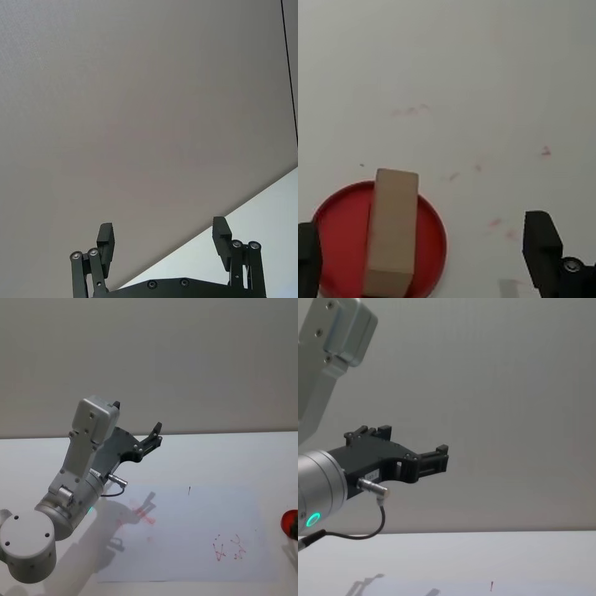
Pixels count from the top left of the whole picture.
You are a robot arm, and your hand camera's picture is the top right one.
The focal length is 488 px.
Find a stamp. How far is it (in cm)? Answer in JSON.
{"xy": [388, 234], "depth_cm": 19.3}
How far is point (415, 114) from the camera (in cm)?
29.1
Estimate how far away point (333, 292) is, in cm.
20.6
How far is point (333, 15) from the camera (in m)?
0.340
